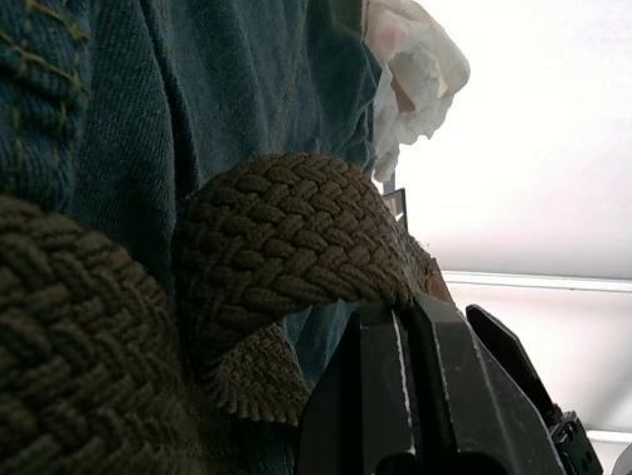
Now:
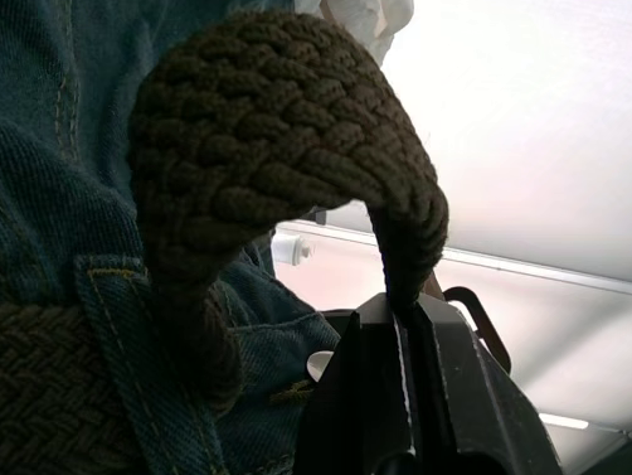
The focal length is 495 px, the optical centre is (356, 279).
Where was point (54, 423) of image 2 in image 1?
hidden
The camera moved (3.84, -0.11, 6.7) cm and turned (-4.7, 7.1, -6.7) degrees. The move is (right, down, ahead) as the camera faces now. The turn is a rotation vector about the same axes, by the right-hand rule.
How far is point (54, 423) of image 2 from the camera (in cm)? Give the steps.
Same point in image 1: hidden, so can't triangulate
Depth ~ 7.3 cm
